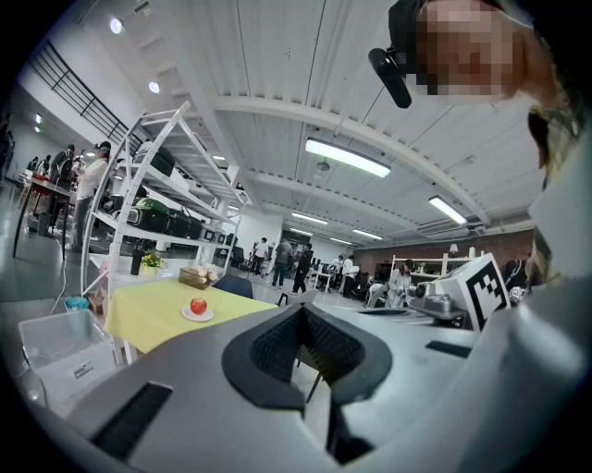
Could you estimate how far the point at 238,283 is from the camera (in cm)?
124.5

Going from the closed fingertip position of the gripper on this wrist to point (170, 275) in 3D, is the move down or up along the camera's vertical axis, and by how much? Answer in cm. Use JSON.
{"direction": "down", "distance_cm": 34.7}

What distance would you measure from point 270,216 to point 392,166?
4.375 metres

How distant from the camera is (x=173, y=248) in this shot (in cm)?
360.1

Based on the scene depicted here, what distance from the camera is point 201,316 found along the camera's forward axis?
1.708 feet

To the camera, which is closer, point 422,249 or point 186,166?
point 186,166

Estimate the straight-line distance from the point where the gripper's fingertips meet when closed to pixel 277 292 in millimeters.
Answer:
4199

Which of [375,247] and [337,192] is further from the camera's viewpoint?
[375,247]

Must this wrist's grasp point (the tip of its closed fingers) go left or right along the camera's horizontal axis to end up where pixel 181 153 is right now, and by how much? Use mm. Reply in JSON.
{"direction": "left", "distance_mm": 1256}

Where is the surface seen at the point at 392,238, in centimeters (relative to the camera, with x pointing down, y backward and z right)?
(13.9, -446.1, 338.7)

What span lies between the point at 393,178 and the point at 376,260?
358.1 cm

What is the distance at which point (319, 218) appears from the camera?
4986 mm

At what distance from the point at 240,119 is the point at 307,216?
3.218 meters

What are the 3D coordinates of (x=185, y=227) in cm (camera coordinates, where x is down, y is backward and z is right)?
(-7.5, -121.3, -116.5)

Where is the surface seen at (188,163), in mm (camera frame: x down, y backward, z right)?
(-861, -1322, -1329)

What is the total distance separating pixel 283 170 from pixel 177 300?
296.4cm

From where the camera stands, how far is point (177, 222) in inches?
42.35

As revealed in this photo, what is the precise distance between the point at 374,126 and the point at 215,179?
2160 mm

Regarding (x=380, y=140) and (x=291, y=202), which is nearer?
(x=380, y=140)

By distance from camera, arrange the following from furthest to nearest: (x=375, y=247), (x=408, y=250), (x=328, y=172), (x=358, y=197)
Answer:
(x=375, y=247), (x=408, y=250), (x=358, y=197), (x=328, y=172)

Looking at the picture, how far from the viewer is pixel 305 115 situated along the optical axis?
1313mm

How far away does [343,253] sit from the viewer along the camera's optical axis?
5.454 meters

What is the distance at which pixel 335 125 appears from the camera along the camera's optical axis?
4.388 ft

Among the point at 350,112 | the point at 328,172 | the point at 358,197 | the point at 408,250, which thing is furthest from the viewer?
the point at 408,250

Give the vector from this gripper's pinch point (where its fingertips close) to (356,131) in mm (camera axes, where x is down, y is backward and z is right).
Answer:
(-1256, -1223, 668)

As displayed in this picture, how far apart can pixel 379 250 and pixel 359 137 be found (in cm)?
461.4

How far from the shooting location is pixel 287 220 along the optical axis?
17.782 ft
